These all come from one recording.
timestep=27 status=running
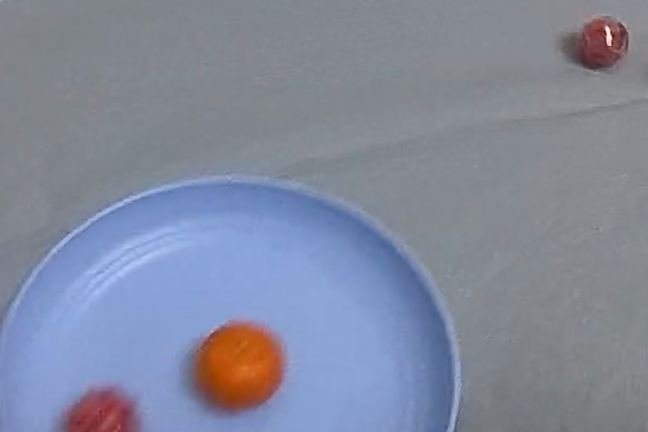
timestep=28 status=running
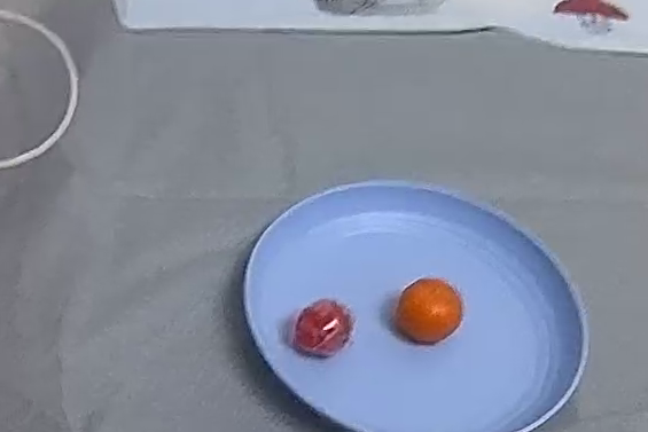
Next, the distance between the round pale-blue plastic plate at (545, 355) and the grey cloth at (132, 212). 26.6 cm
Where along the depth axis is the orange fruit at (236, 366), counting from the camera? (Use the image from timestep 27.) 34.9 cm
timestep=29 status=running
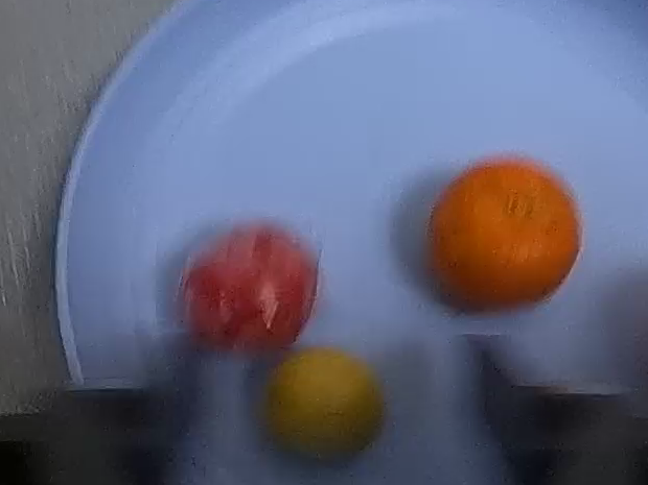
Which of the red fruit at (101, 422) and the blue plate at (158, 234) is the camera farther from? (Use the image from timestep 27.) the blue plate
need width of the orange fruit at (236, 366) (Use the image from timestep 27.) 3.9 cm
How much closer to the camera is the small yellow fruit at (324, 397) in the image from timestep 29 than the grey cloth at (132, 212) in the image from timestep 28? 36.0 cm
